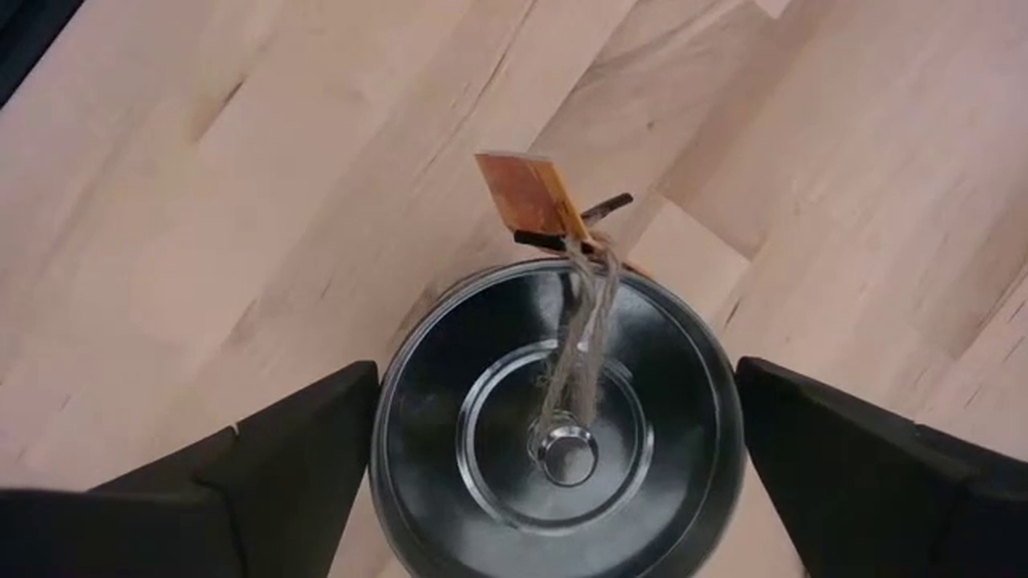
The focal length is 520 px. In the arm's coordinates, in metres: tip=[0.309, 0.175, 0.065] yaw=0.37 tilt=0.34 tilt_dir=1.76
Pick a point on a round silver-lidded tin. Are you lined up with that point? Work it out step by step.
Round silver-lidded tin: pixel (575, 500)
Where the gripper would land: (560, 382)
Gap right in the image ≈ 0.002 m
Gap up in the image ≈ -0.021 m
Image right, in the arm's axes = (cos(yaw), sin(yaw)) = (cos(0.37), sin(0.37)) = (0.932, 0.362)
Image up, in the arm's axes = (-sin(yaw), cos(yaw)) = (-0.362, 0.932)
Move = gap right × image right + gap up × image up = 0.002 × (0.932, 0.362) + (-0.021) × (-0.362, 0.932) = (0.009, -0.019) m
Target = tip + move = (0.309, 0.175) + (0.009, -0.019) = (0.318, 0.156) m
Length of the move = √(0.009² + (-0.019)²) = 0.021 m
Lined up (within 0.02 m)? 0.021 ≥ 0.02, so no
